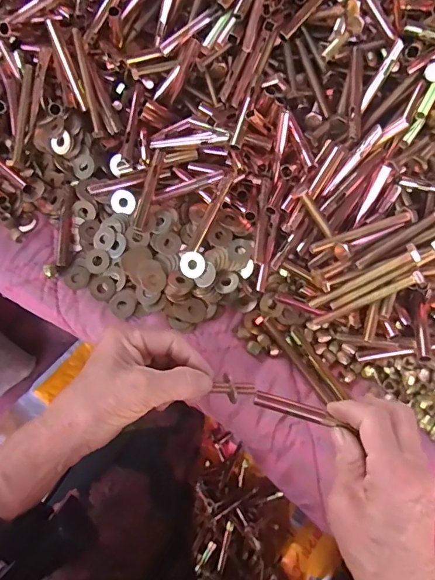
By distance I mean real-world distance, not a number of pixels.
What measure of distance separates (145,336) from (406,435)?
19.5 cm

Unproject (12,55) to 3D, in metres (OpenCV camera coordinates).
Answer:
(-0.208, -0.238, 0.440)

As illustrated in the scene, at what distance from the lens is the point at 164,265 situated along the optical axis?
16.78 inches

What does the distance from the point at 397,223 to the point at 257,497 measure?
1.920ft

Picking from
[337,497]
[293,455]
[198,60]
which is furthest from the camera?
[198,60]

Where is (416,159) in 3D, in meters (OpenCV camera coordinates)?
(0.186, -0.121, 0.404)

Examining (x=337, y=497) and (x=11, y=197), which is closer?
(x=337, y=497)

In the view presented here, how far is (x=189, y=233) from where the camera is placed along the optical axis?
1.439 feet

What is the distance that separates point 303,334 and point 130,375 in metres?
0.194

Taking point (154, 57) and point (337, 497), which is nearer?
point (337, 497)

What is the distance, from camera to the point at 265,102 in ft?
1.350

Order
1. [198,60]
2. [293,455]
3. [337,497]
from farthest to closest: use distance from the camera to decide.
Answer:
[198,60]
[293,455]
[337,497]

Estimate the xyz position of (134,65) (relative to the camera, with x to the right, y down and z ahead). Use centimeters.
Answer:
(-8.3, -22.5, 43.4)

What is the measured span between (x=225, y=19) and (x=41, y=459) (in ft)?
1.392

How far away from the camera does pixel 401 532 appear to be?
0.259m

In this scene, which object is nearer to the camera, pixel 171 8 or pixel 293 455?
pixel 293 455

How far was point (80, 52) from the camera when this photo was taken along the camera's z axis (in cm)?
43.0

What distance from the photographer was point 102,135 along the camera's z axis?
1.448ft

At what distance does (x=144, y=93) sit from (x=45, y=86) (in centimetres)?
10.7

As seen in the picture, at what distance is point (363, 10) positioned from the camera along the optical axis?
400mm

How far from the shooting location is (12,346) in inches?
33.23

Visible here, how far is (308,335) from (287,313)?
0.030m

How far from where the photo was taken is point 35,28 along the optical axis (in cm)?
44.6
